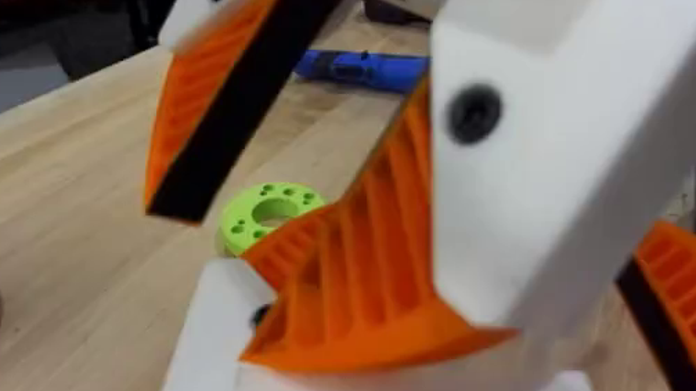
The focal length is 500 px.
Of pixel (44, 322) and the blue screwdriver at (364, 68), which is a longer way from the camera?
(a) pixel (44, 322)
(b) the blue screwdriver at (364, 68)
=> (b)
Of pixel (616, 351) and pixel (262, 4), which is a longer way from the camera?
(a) pixel (262, 4)
(b) pixel (616, 351)
=> (b)
Of pixel (244, 174) and pixel (47, 24), which is a longer way from the camera?
(a) pixel (244, 174)
(b) pixel (47, 24)
=> (b)
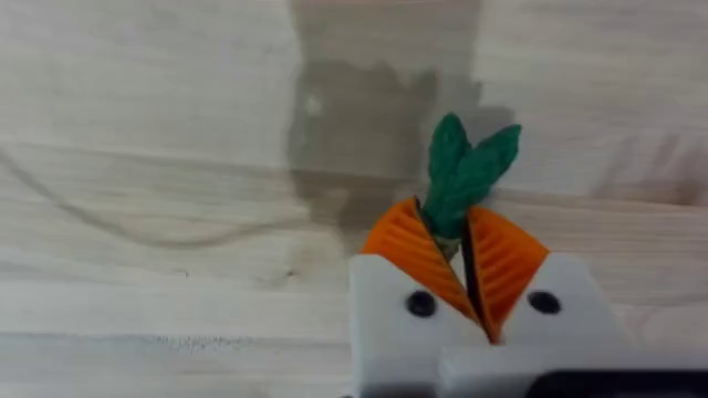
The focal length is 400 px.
Of pixel (453, 20) and pixel (624, 194), which is a longer way from the camera?
(a) pixel (453, 20)
(b) pixel (624, 194)
=> (b)
Of pixel (370, 67) and pixel (49, 216), which is a longer way from the camera?
(a) pixel (370, 67)
(b) pixel (49, 216)
=> (b)
Of pixel (302, 87) and pixel (54, 279), which is a longer way from the camera?
(a) pixel (54, 279)
(b) pixel (302, 87)
=> (a)
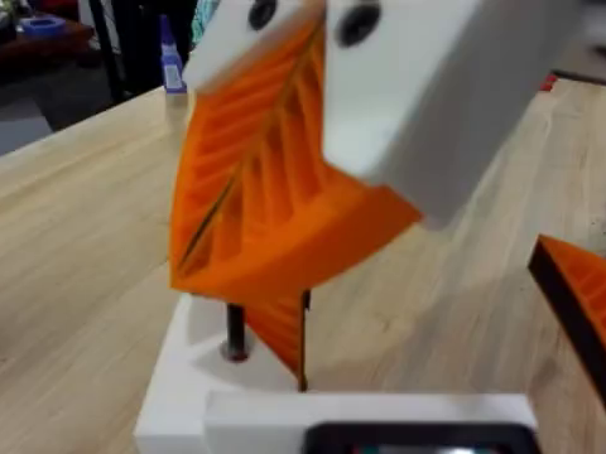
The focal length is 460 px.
Of pixel (94, 168) and pixel (114, 105), which is a longer way from the camera?
(a) pixel (114, 105)
(b) pixel (94, 168)
=> (a)
Of pixel (33, 328) and pixel (118, 116), which is a longer way from the camera?
(a) pixel (33, 328)
(b) pixel (118, 116)
=> (b)
Of pixel (469, 273) and pixel (428, 81), which is a longer way from the camera?
(a) pixel (469, 273)
(b) pixel (428, 81)
=> (a)
